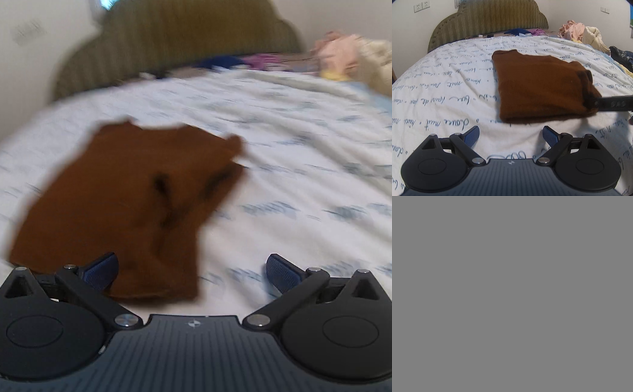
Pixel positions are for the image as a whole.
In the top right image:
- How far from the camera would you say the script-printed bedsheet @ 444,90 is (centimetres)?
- ~24.2 cm.
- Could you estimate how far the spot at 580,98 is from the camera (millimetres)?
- ~173 mm.
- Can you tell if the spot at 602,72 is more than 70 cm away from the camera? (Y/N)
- N.
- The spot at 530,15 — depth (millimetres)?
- ~1436 mm.
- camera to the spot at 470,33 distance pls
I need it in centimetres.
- ~103.1 cm.
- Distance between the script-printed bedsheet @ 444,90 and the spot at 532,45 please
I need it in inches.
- ~16.8 in.
